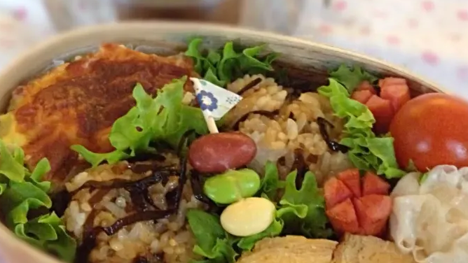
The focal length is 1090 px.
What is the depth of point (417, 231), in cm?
30.8
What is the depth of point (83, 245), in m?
0.31
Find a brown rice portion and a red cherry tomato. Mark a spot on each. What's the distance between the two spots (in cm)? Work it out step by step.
Brown rice portion: pixel (286, 126), depth ≈ 33.0 cm
Red cherry tomato: pixel (440, 133), depth ≈ 31.5 cm
Offset across the image ≈ 4.4 cm
Depth offset = 33.0 - 31.5 = 1.5 cm
Straight-line distance = √(offset across the image² + depth offset²) = √(4.4² + 1.5²) = 4.6 cm
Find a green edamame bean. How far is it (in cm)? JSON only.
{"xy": [232, 186], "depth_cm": 31.5}
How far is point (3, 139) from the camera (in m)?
0.33
